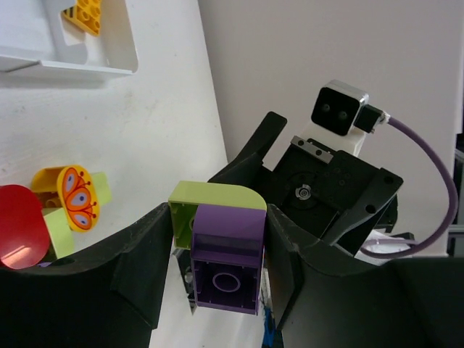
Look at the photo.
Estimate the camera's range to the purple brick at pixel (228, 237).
12 cm

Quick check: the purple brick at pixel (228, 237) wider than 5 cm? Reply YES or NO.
NO

